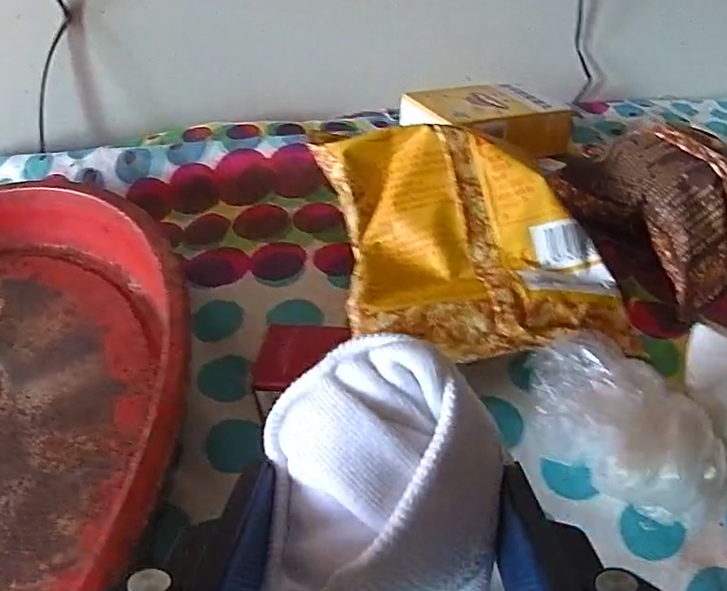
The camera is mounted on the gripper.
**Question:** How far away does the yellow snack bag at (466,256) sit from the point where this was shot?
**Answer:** roughly 0.23 metres

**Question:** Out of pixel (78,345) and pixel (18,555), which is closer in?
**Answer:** pixel (18,555)

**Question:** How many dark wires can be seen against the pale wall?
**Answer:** There are two dark wires against the wall.

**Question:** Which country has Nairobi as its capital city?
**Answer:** Nairobi is the capital of Kenya.

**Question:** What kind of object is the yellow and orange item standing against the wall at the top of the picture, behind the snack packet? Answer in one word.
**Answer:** Box

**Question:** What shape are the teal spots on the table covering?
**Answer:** The teal spots are round.

